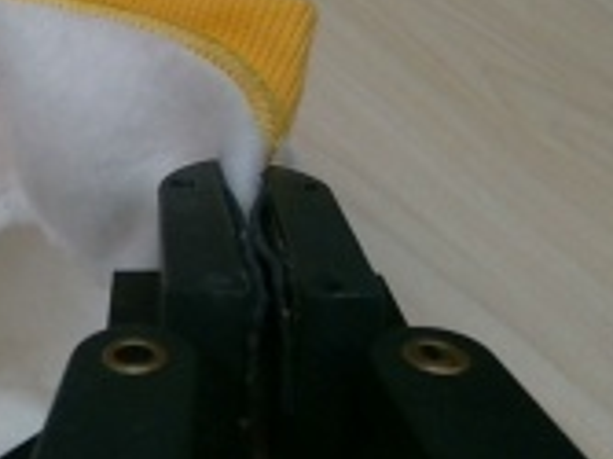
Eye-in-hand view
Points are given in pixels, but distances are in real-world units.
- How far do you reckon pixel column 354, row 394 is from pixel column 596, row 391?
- 16.1 centimeters
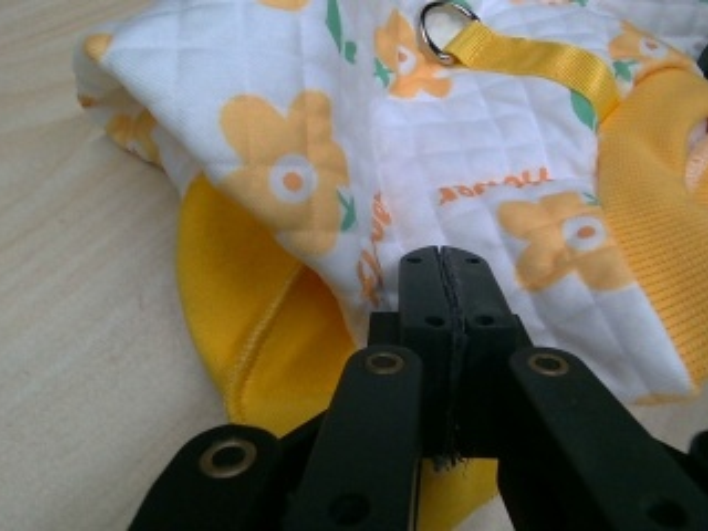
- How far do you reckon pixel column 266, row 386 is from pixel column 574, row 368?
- 5.5 centimeters
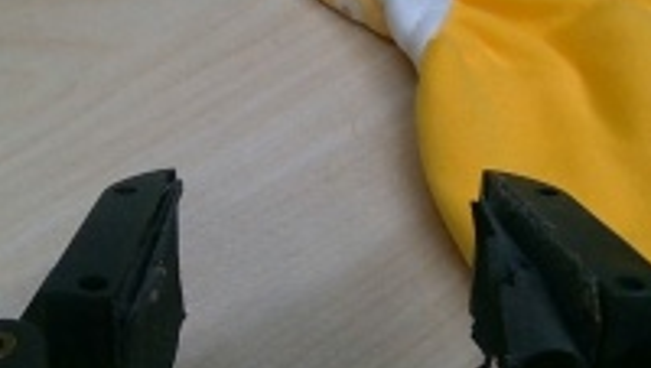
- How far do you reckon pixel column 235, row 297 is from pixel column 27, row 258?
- 3.7 centimeters
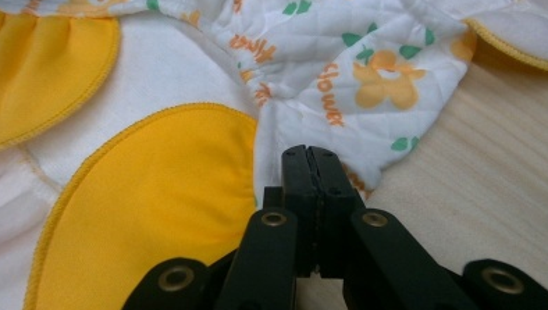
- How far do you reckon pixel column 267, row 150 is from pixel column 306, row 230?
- 2.8 centimeters
